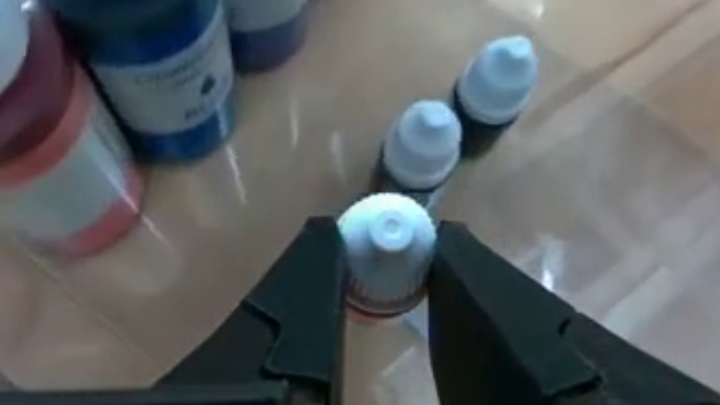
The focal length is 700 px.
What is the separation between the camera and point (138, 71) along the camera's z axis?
13.9 cm

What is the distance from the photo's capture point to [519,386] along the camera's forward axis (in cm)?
7.0

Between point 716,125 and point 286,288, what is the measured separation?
0.599ft

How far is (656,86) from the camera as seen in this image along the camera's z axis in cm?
21.8

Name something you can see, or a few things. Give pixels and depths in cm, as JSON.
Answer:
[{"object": "white cap", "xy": [386, 238], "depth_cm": 9.7}]

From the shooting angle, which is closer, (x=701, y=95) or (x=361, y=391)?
(x=361, y=391)

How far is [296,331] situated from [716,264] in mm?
170

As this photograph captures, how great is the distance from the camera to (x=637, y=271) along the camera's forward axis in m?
0.200

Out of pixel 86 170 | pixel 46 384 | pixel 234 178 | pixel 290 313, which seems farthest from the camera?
pixel 234 178

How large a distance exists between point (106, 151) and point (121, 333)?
0.055m

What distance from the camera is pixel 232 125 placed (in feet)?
0.649

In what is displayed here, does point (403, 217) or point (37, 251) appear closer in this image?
point (403, 217)

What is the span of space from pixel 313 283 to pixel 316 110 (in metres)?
0.128

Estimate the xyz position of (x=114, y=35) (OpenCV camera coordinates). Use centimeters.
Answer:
(-4.6, -3.1, 12.6)

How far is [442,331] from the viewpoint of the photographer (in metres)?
0.095

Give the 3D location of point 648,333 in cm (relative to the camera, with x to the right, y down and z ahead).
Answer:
(7.8, 3.5, 19.5)

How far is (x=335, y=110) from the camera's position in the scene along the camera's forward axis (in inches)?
8.11

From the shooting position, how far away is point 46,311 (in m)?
0.182
